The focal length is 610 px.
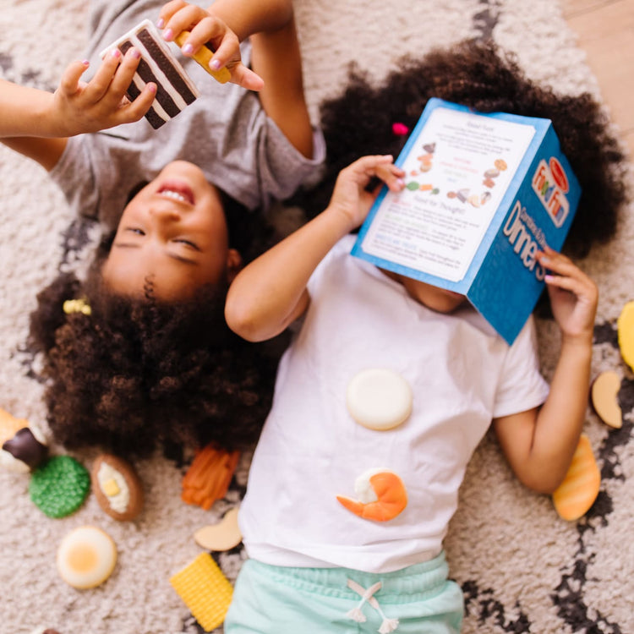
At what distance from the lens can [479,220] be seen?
2.28 ft

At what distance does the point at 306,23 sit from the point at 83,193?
0.43 metres

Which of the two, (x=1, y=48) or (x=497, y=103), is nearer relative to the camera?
(x=497, y=103)

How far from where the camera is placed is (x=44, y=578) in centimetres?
89

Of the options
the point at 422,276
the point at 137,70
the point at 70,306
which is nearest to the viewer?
the point at 137,70

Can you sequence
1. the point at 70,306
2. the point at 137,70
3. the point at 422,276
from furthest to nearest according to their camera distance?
the point at 70,306 → the point at 422,276 → the point at 137,70

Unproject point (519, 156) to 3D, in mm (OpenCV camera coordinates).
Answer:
(232, -183, 701)

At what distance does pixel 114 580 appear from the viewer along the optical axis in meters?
0.89

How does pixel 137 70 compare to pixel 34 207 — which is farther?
pixel 34 207

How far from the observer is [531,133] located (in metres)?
0.71

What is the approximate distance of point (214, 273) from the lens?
816 millimetres

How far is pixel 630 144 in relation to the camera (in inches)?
34.9

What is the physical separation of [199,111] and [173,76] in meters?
0.29

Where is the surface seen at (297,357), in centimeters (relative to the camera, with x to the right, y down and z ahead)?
(-3, 6, 85)

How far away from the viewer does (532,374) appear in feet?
2.73

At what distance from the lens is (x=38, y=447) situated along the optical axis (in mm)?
875

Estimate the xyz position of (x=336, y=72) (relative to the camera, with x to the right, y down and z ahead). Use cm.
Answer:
(3, -38, 95)

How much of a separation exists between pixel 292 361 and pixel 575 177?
1.47 feet

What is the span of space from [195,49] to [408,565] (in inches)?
25.7

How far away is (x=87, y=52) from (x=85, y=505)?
66cm

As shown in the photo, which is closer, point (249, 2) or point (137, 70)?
point (137, 70)

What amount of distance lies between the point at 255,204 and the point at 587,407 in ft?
1.87

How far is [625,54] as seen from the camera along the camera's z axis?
0.89m
